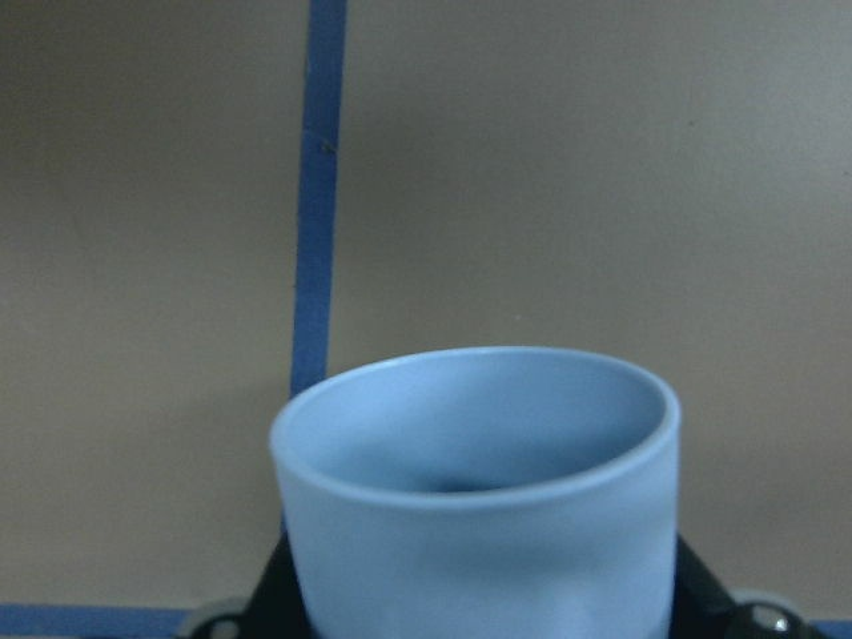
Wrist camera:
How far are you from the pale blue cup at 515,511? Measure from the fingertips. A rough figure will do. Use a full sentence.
The straight-line distance between the gripper tips and the pale blue cup at 515,511 is 0.06 meters.
